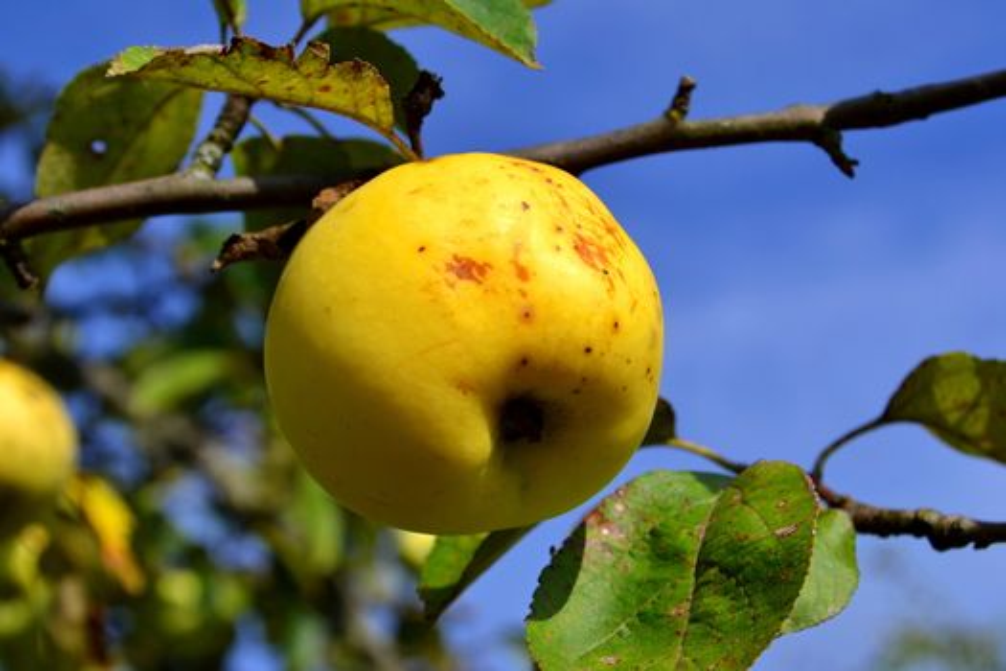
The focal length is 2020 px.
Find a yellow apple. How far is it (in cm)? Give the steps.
Location: (464, 346)
Opposite edges: (273, 399), (656, 292)
Apparent span = √((656 − 273)² + (399 − 292)²) = 398 px
Actual span ≈ 7.0 cm
Distance from the camera = focal length × actual span / apparent span = 2020 × 7.0 / 398 = 35.5 cm
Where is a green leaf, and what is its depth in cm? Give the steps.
Location: (273, 77)
Opposite edges: (119, 54), (388, 96)
Apparent span = √((388 − 119)² + (96 − 54)²) = 272 px
Actual span ≈ 5.2 cm
Distance from the camera = focal length × actual span / apparent span = 2020 × 5.2 / 272 = 38.6 cm
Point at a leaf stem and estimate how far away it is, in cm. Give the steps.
Location: (842, 443)
Opposite edges: (811, 472), (882, 416)
Apparent span = √((882 − 811)² + (472 − 416)²) = 90 px
Actual span ≈ 2.0 cm
Distance from the camera = focal length × actual span / apparent span = 2020 × 2.0 / 90 = 44.9 cm
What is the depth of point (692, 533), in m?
0.385
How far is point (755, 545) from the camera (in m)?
0.368
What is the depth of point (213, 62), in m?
0.382
